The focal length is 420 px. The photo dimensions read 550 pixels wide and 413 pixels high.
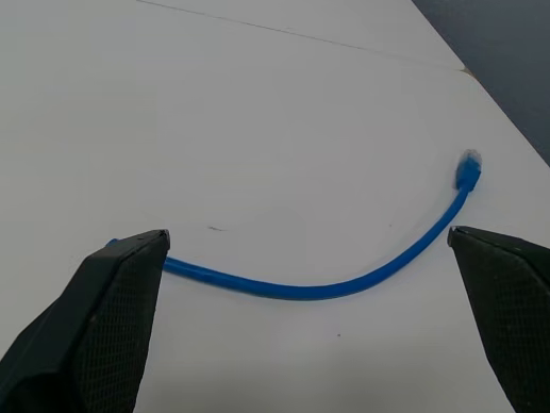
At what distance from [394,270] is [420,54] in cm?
29.5

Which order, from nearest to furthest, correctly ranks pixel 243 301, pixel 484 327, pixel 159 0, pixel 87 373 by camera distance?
pixel 87 373
pixel 484 327
pixel 243 301
pixel 159 0

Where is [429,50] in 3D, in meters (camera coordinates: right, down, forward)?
(0.157, -0.159, 0.428)

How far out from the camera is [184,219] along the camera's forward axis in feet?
0.598

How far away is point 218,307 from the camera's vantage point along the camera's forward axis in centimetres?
15.7

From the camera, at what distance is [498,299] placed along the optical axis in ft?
0.271

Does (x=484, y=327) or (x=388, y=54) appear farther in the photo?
(x=388, y=54)

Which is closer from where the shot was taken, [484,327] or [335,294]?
[484,327]

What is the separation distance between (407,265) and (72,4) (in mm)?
269

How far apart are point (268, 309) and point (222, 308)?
19mm

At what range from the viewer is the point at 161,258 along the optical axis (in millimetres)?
97

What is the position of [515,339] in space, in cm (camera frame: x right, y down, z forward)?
(4.4, 2.4, 7.7)

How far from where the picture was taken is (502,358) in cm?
8.1

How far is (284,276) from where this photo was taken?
0.177 m

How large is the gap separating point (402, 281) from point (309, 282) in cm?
4.7

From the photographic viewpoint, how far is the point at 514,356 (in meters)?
0.077

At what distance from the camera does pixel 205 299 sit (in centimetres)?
15.7

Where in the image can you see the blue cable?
(357, 282)
